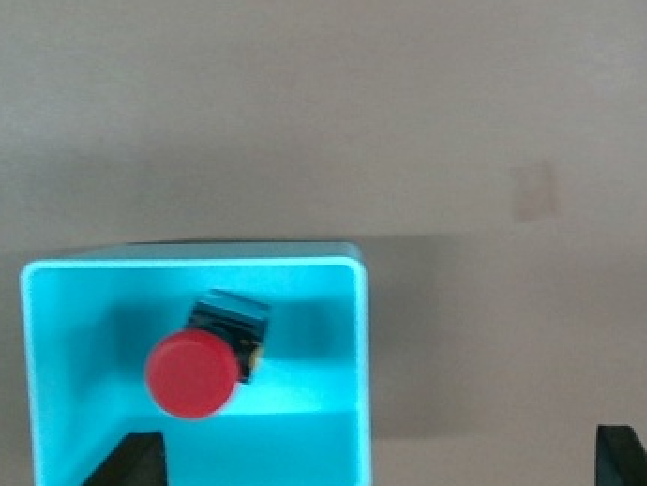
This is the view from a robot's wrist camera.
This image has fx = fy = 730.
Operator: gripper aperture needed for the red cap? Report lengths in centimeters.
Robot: around 3.6 cm
